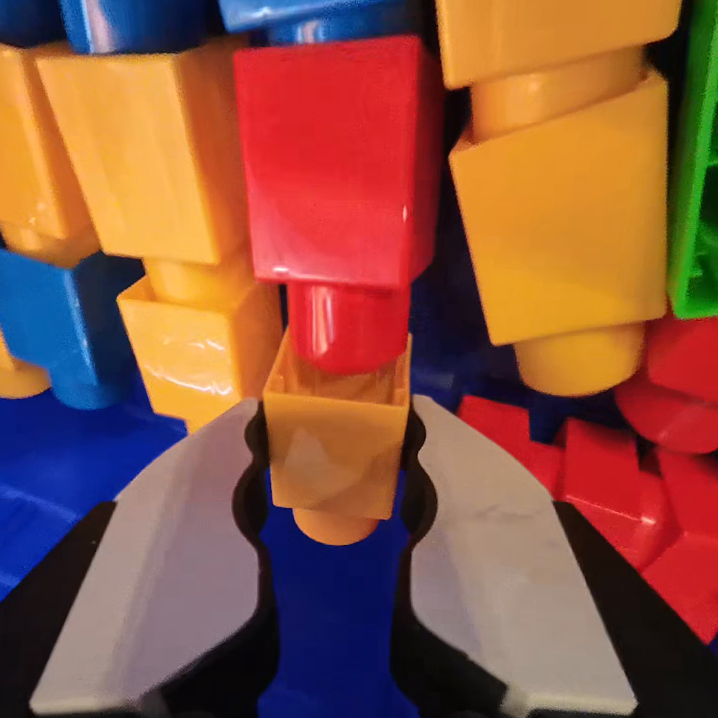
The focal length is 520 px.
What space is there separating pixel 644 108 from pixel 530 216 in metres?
0.020

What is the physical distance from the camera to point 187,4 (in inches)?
4.31

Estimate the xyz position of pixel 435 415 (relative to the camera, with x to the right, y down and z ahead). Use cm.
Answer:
(1.7, 1.5, 11.6)

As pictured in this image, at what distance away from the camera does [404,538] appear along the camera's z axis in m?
0.179

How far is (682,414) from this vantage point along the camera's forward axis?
0.374ft

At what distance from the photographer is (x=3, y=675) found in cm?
5.6

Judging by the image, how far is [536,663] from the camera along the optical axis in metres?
0.061

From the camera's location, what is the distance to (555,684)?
5.8 cm

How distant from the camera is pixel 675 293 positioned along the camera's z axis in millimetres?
92

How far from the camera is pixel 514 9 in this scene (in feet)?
0.275

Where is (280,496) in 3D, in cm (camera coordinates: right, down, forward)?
(-1.9, 3.5, 12.2)

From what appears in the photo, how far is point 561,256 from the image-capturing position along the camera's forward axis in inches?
3.87

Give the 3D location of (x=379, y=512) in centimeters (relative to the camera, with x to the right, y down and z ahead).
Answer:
(0.5, 3.8, 12.0)
